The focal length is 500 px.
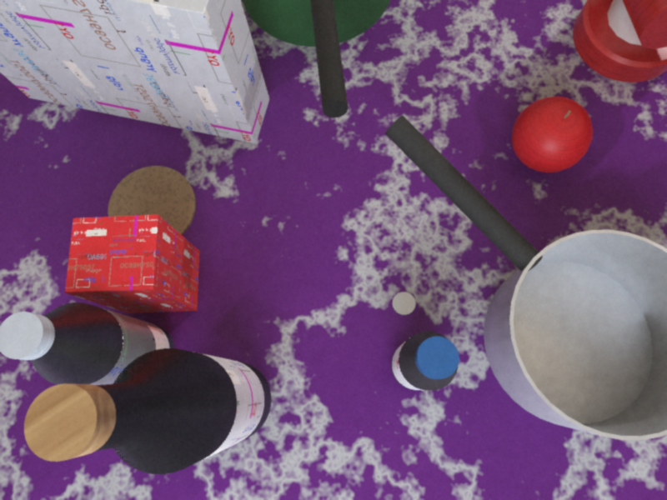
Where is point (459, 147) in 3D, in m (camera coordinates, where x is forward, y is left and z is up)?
(0.555, -0.141, 0.115)

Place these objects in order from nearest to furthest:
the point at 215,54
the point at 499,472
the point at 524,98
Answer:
the point at 215,54, the point at 499,472, the point at 524,98

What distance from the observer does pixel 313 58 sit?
1.945 ft

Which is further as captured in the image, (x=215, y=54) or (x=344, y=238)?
(x=344, y=238)

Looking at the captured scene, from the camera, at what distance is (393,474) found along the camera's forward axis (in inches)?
18.46

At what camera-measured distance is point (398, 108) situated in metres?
0.571

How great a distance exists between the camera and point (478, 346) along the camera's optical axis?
1.631ft

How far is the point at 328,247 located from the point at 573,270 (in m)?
0.253

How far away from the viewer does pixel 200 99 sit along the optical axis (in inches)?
19.55

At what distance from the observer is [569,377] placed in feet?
1.581

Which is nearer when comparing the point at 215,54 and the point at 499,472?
the point at 215,54

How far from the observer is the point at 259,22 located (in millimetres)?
594

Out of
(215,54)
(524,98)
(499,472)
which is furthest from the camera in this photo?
(524,98)

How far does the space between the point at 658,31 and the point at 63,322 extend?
59.3 centimetres

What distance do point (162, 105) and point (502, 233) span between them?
36.9cm

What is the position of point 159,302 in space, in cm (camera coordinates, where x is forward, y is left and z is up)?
(46.1, 16.1, -4.8)

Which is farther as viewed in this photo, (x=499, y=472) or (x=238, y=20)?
(x=499, y=472)

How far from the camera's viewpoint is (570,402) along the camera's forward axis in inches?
18.73

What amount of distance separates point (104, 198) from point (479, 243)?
1.361 feet

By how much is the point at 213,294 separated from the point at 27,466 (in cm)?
24.0

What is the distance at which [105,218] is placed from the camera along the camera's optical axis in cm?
42.1

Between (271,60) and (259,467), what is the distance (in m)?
0.451

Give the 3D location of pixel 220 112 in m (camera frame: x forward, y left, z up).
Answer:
(0.514, 0.117, 0.142)
